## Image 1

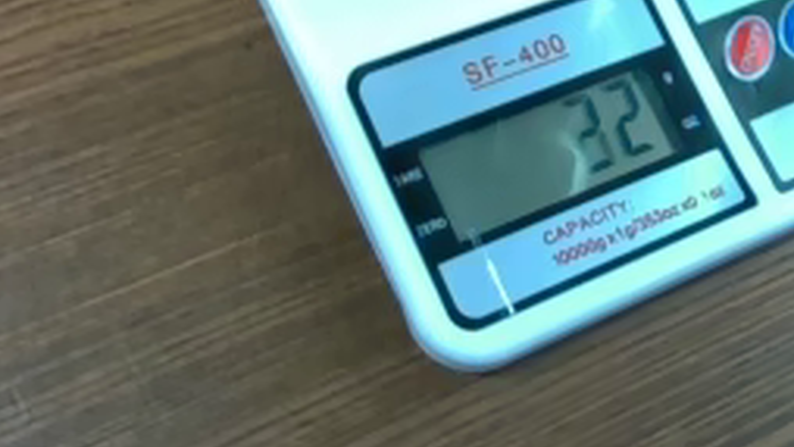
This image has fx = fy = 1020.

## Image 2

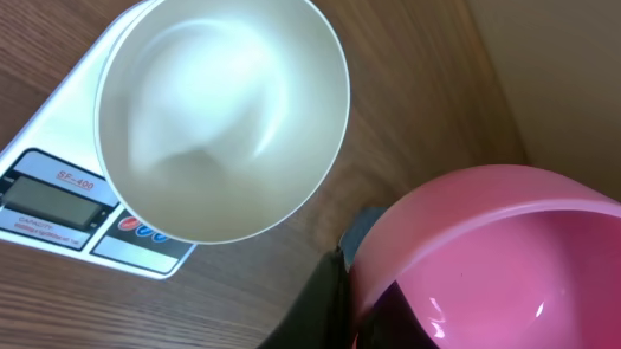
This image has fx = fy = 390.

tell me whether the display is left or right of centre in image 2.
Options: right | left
left
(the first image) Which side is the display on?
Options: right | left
right
